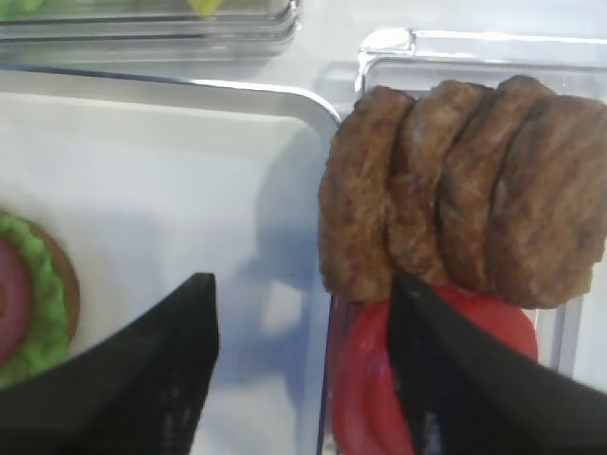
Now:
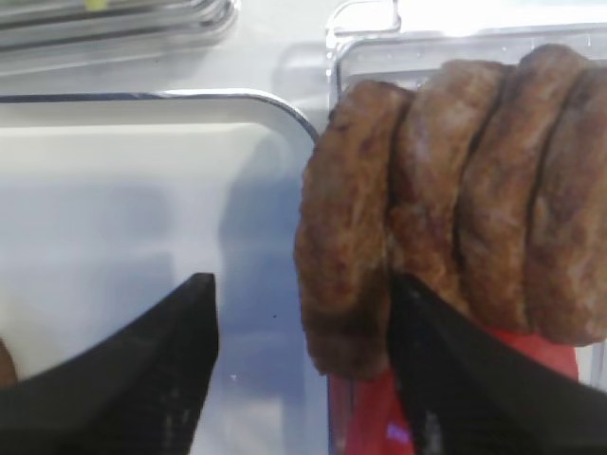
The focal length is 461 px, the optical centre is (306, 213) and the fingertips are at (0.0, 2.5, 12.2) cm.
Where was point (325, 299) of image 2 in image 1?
[336, 225]
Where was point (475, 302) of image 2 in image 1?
[447, 259]
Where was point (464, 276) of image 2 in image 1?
[440, 236]
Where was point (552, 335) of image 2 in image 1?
[505, 290]
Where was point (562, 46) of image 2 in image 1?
[530, 77]
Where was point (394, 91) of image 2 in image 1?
[402, 96]
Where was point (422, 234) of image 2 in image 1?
[411, 196]
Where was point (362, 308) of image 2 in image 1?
[362, 238]
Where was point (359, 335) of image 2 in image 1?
[358, 257]
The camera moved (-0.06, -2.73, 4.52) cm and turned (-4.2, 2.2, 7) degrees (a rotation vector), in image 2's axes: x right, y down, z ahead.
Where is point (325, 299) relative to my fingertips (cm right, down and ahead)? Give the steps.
Match in image 1: (336, 225)
Lens distortion: small
Corrected for the turn = (336, 225) rotated by (4.2, -2.2, -7) degrees = (317, 189)
Parallax in y = 189 − 299 = -110 px
Pixels from centre = 189 − 213 = -24 px
Depth = (focal length × move down − pixels from centre × move ahead) ÷ parallax = (461 × (-2.73) − (-24) × 4.52) ÷ (-110) = (-1258.53 − (-108.48)) ÷ (-110) = -1150.05 ÷ (-110) = 10.5 cm
Right of the camera = (x − centre x) × depth ÷ focal length = (325 − 306) × 10.5 ÷ 461 = 0.4 cm
Down from the camera = (y − centre y) × depth ÷ focal length = (299 − 213) × 10.5 ÷ 461 = 2.0 cm
From the fingertips = (right, down, depth) − fingertips = (0.4, 2.0, 10.5) − (0.0, 2.5, 12.2) = (0.4, -0.5, -1.7) cm
Would closing now pinch that exact spot? maybe
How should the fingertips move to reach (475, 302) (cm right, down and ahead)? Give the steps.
Match in image 1: (447, 259)
Lens distortion: small
Corrected for the turn = (447, 259) rotated by (4.2, -2.2, -7) degrees = (430, 209)
Parallax in y = 209 − 302 = -93 px
Pixels from centre = 209 − 213 = -4 px
Depth = (focal length × move down − pixels from centre × move ahead) ÷ parallax = (461 × (-2.73) − (-4) × 4.52) ÷ (-93) = (-1258.53 − (-18.08)) ÷ (-93) = -1240.45 ÷ (-93) = 13.3 cm
Right of the camera = (x − centre x) × depth ÷ focal length = (475 − 306) × 13.3 ÷ 461 = 4.9 cm
Down from the camera = (y − centre y) × depth ÷ focal length = (302 − 213) × 13.3 ÷ 461 = 2.6 cm
From the fingertips = (right, down, depth) − fingertips = (4.9, 2.6, 13.3) − (0.0, 2.5, 12.2) = (4.9, 0.1, 1.1) cm
Would closing now pinch that exact spot? maybe
